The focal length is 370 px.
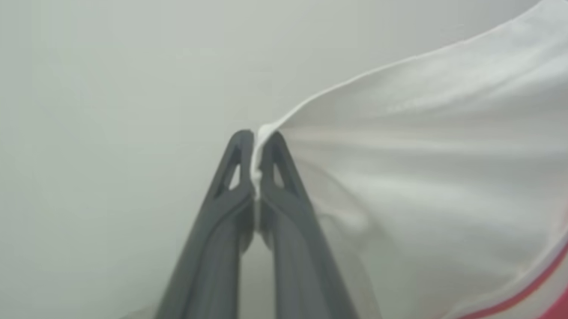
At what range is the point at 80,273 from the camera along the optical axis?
0.79 m

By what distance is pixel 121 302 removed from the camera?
820 mm

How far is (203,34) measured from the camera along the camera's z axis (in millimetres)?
595

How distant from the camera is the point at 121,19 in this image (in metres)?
0.58

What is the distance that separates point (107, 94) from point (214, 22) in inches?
9.11

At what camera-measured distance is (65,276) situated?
78.9 centimetres

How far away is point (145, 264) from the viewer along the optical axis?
0.78 m

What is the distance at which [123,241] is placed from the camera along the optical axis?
756 mm

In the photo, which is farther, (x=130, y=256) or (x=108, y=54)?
(x=130, y=256)

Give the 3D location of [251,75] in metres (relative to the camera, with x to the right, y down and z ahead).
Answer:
(-0.056, -0.147, 0.626)

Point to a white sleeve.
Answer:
(467, 156)

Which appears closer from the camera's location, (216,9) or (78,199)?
(216,9)

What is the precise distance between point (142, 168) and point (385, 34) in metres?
0.50

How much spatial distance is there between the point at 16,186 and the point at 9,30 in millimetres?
300

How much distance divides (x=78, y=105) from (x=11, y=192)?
24.0 centimetres

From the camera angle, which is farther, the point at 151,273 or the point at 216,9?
the point at 151,273

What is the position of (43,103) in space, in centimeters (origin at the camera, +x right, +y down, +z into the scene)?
(-43.3, -9.9, 63.1)

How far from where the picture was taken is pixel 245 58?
61.3cm
